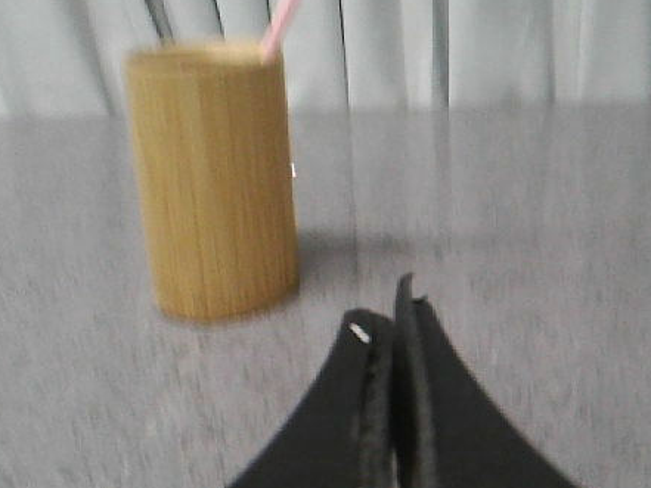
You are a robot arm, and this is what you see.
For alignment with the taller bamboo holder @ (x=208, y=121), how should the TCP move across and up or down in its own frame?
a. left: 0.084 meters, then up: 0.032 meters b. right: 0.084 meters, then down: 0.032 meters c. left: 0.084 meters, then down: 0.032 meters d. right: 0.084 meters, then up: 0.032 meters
c.

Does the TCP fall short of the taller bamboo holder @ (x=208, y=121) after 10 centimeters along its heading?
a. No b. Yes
b.

